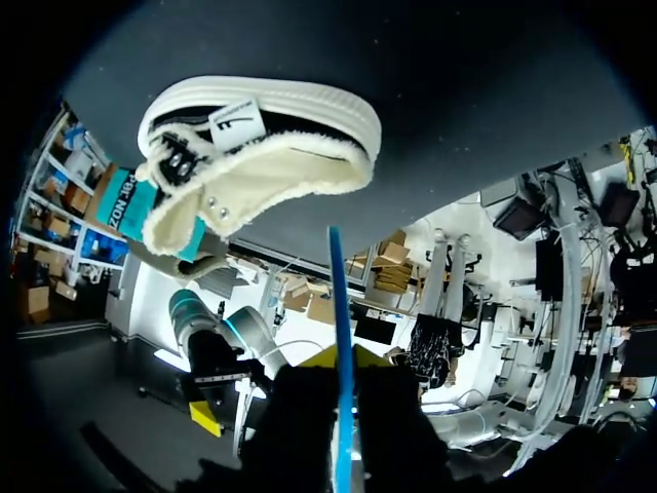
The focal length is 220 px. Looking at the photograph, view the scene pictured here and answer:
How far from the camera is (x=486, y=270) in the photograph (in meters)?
2.320

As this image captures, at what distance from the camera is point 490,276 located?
8.058ft

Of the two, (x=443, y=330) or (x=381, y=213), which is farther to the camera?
(x=443, y=330)

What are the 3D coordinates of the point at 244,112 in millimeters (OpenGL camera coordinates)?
(-64, 98, -105)

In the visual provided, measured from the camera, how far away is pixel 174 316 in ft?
1.002

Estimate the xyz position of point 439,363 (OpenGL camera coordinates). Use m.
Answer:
(0.791, -0.818, -1.491)

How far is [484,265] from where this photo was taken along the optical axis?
7.200 feet

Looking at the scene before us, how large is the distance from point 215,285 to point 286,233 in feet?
9.680

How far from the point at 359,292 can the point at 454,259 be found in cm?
97.8

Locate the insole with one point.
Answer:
(339, 298)

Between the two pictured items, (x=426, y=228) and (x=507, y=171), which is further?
(x=426, y=228)

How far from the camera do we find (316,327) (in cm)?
315.3

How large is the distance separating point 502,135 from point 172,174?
0.231 metres

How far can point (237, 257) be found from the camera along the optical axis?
1.340 m

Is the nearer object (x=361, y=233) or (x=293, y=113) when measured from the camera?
(x=293, y=113)

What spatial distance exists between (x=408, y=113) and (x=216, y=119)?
0.440ft

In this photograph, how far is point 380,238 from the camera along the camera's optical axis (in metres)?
0.380

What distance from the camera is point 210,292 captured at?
2.910m
